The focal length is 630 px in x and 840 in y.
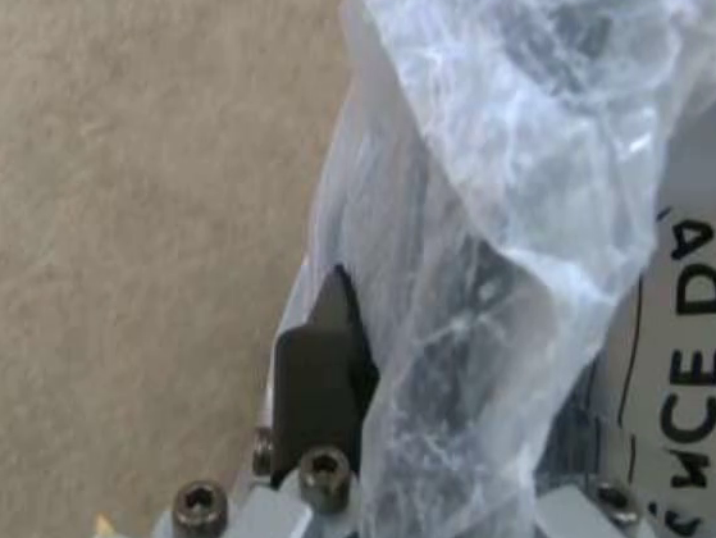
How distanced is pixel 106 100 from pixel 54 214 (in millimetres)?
63

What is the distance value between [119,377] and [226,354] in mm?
62

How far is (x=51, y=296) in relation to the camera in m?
0.351

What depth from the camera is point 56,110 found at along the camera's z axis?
1.234ft

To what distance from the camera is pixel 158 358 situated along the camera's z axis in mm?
353

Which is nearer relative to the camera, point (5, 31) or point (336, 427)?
point (336, 427)

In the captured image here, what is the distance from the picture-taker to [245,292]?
0.370 meters

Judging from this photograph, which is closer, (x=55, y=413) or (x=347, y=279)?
(x=347, y=279)

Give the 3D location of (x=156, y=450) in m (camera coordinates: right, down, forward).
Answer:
(-0.114, 0.077, 0.342)

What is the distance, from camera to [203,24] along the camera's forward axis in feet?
1.329

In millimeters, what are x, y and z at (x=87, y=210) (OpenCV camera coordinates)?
(-163, -27, 365)

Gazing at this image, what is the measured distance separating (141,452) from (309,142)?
0.573 ft

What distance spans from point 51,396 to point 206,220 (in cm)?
11.8

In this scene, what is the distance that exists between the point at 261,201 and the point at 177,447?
12.2 cm

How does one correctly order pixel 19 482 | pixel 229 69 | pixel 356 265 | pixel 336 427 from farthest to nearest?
pixel 229 69 > pixel 19 482 > pixel 356 265 > pixel 336 427

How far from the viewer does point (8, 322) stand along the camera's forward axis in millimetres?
343

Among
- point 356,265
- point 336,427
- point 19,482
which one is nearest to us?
point 336,427

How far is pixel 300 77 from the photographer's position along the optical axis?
1.336ft

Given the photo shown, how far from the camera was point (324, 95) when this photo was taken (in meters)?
0.407

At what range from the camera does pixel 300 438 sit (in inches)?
4.53

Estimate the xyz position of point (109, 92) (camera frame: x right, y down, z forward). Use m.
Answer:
(-0.156, -0.083, 0.384)

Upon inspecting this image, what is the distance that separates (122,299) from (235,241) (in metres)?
0.071

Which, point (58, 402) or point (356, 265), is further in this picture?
point (58, 402)
